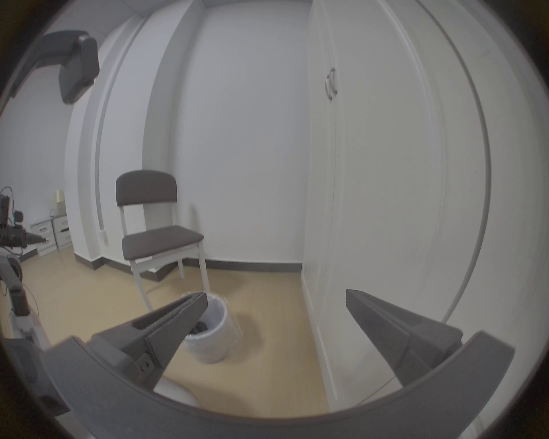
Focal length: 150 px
1. In this image, which is closer: the point at (348, 123) or the point at (236, 224)?
The point at (348, 123).
2. Check if the point at (156, 303) is closer to camera than the point at (263, 261). Reply YES or NO.
YES.
3. Please tell me the depth of the point at (276, 221) as seen from the camera. Answer in cm.
About 109 centimetres.
4. Where along the depth axis is the point at (235, 243), counting from the camera (cm)?
About 113 centimetres.
5. How far is the point at (228, 196) from where the picture was taken (cm)?
About 105 centimetres.
6. How far from the point at (348, 123) is the point at (276, 221) (cm)?
About 83 centimetres.
7. How far would I have to move to get from the point at (156, 303) to the point at (235, 243) in a straight line (cm)?
About 70 centimetres.
8. Estimate the real-world distance between the point at (263, 261) and the point at (236, 224). Answer in cm.
About 36 centimetres.
